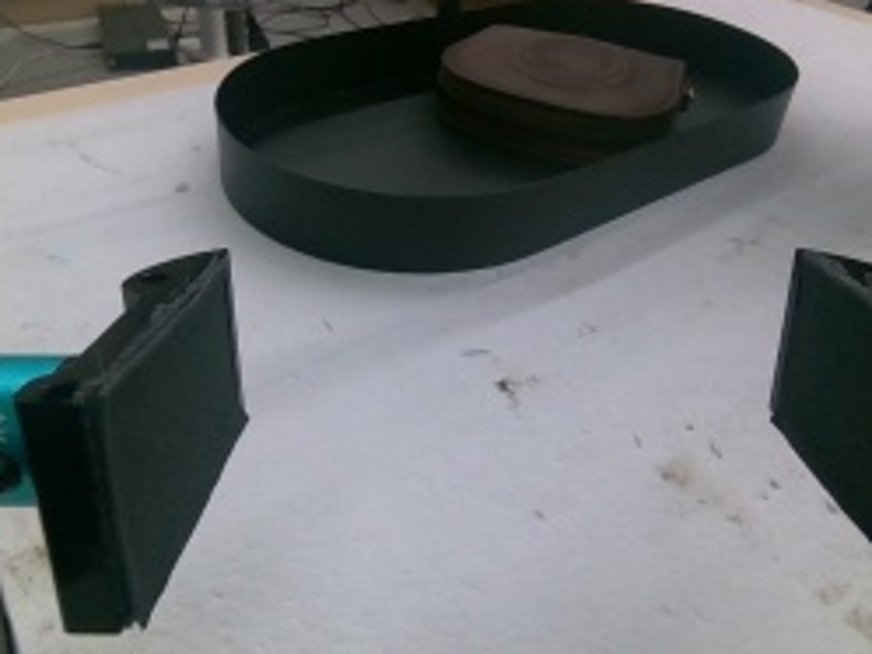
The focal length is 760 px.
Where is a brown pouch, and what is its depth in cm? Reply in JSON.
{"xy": [562, 96], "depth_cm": 32.3}
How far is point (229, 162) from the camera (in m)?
0.271
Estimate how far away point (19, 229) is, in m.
0.263
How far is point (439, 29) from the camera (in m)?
0.380
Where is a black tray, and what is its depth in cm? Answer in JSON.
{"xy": [400, 169], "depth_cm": 31.8}
